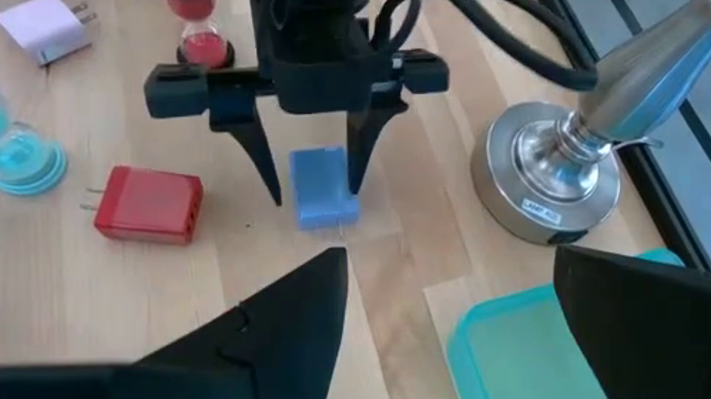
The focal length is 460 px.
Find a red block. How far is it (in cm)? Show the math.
Pixel: (148, 210)
Endpoints: (144, 239), (153, 172)
Span in the image = sqrt((153 - 144)^2 + (239 - 172)^2) = 68 px
Real span ≈ 4.7 cm
Distance from the camera = focal length * real span / span in the image = 460 * 4.7 / 68 = 31.8 cm
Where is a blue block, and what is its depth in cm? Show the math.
Pixel: (325, 200)
Endpoints: (294, 191), (348, 184)
Span in the image = sqrt((348 - 294)^2 + (191 - 184)^2) = 54 px
Real span ≈ 4.0 cm
Distance from the camera = focal length * real span / span in the image = 460 * 4.0 / 54 = 34.1 cm
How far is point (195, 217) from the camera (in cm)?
33.7
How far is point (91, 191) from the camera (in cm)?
33.1
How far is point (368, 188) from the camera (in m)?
0.385
